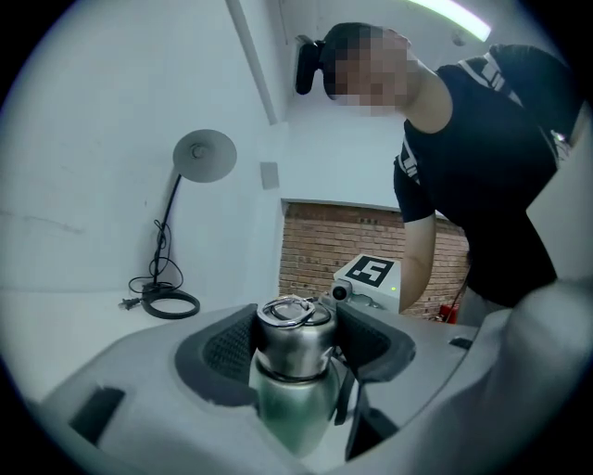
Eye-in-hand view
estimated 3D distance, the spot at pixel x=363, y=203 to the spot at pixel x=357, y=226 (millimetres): 224
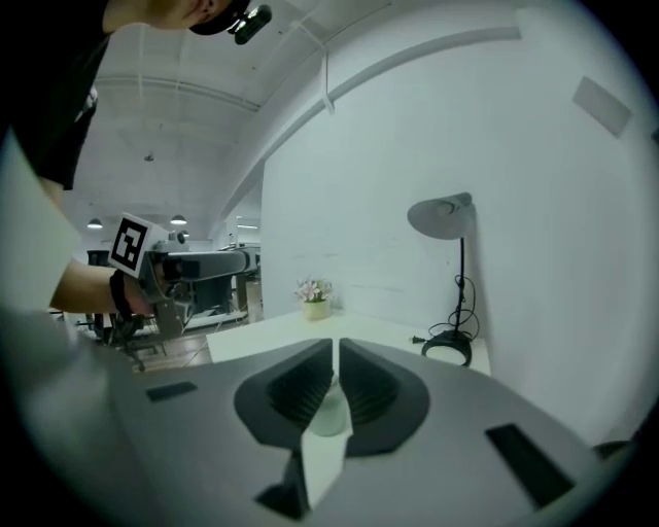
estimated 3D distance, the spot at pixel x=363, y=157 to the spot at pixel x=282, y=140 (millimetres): 1060
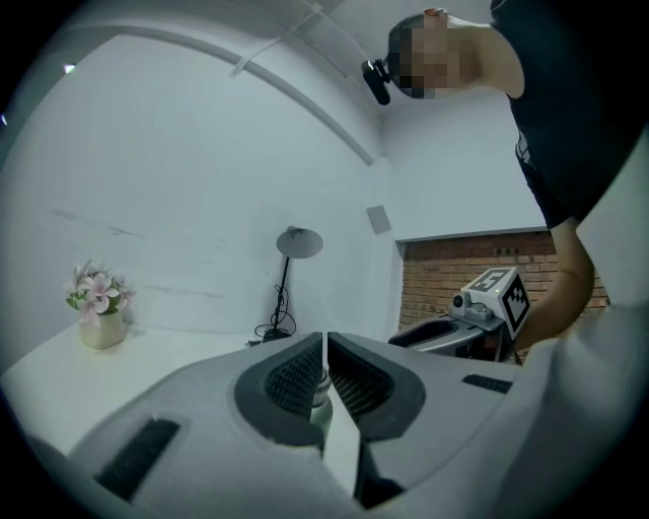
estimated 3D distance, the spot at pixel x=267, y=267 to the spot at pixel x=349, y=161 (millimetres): 1027
